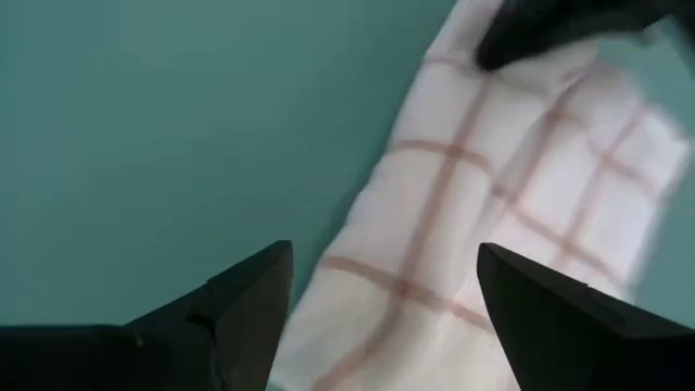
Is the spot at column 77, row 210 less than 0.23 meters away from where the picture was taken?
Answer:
yes
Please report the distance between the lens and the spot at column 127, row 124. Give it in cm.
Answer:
about 18.3 centimeters
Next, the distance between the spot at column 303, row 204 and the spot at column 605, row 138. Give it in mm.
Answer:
about 220 millimeters
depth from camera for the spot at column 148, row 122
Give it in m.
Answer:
about 0.186 meters
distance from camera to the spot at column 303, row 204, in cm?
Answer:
about 20.1 centimeters
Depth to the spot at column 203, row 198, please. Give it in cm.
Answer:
about 18.7 centimeters
